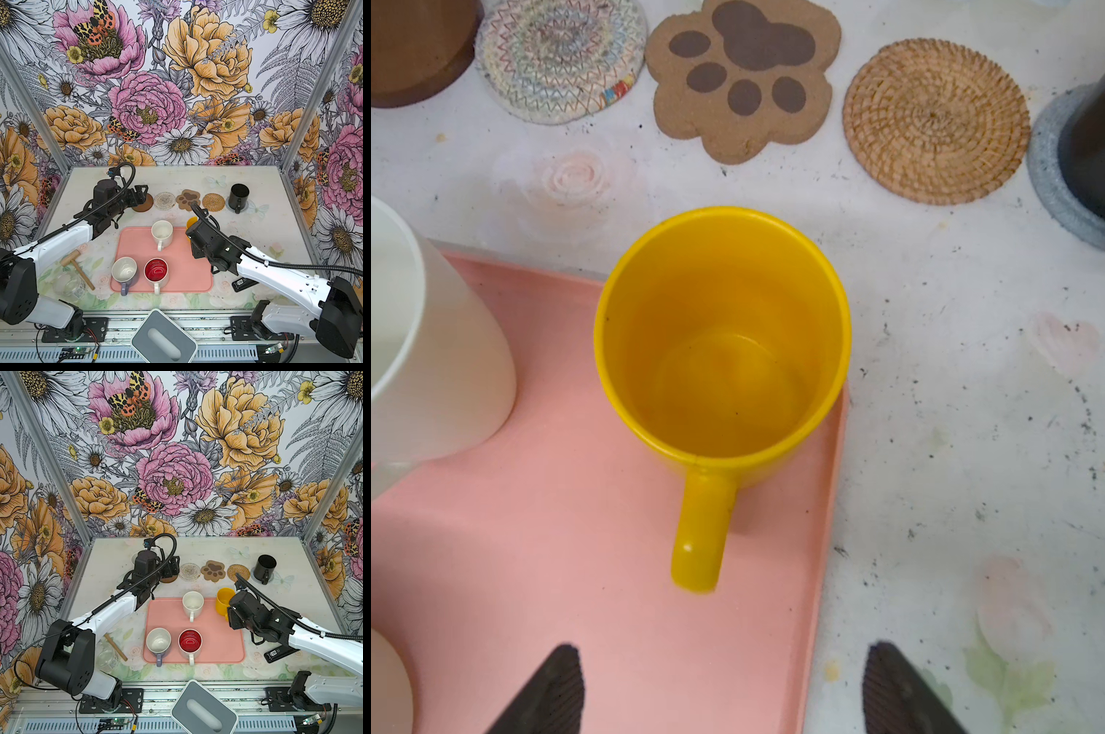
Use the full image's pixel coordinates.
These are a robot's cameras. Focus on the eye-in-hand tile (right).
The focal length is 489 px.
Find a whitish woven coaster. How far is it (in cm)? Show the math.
Position in the image: (561, 45)
Opposite edges: (488, 84), (640, 7)
Size in the image = sqrt((640 - 488)^2 + (84 - 7)^2) = 170 px
Real size: about 10.5 cm
Distance from the camera = focal length * real size / size in the image = 489 * 10.5 / 170 = 30.2 cm
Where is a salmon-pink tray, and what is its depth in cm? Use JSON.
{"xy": [528, 558], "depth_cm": 23.2}
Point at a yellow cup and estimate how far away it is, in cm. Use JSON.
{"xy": [721, 337], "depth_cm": 24.5}
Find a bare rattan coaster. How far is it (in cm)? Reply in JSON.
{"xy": [936, 118], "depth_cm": 28.6}
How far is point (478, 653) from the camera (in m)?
0.222
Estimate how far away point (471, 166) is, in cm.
28.8
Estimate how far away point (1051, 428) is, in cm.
24.6
